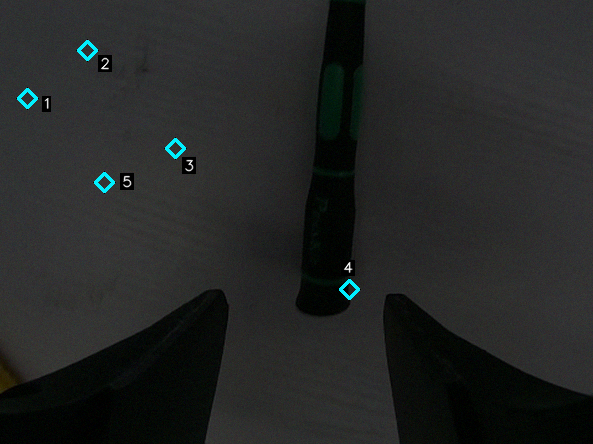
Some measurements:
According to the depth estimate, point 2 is 145 millimetres from the camera.
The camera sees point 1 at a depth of 150 millimetres.
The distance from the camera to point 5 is 159 millimetres.
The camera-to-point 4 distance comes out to 171 millimetres.
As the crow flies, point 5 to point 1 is 32 millimetres.
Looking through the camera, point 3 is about 155 millimetres away.
